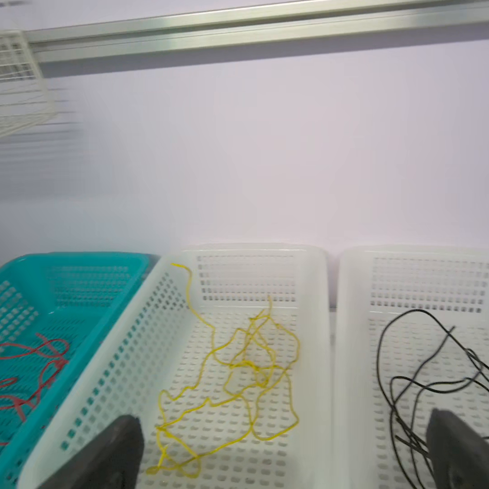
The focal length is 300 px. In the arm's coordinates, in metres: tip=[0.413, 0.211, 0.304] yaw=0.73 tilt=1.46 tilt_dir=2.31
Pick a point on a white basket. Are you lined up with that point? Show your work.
White basket: at (263, 485)
Spot straight below the gripper: below the picture
Offset right in the picture ≈ -0.042 m
Offset up in the picture ≈ 0.095 m
Picture right, in the arm's axes = (cos(yaw), sin(yaw)) = (cos(0.73), sin(0.73)) = (0.745, 0.667)
Picture up, in the arm's axes = (-sin(yaw), cos(yaw)) = (-0.667, 0.745)
Move = offset right * picture right + offset up * picture up = -0.042 * (0.745, 0.667) + 0.095 * (-0.667, 0.745) = (-0.095, 0.043) m
Target = tip + move = (0.413, 0.211) + (-0.095, 0.043) = (0.318, 0.254) m
Length of the move = sqrt((-0.095)^2 + 0.043^2) = 0.104 m
Lined up (within 0.02 m)? 0.104 >= 0.02, so no
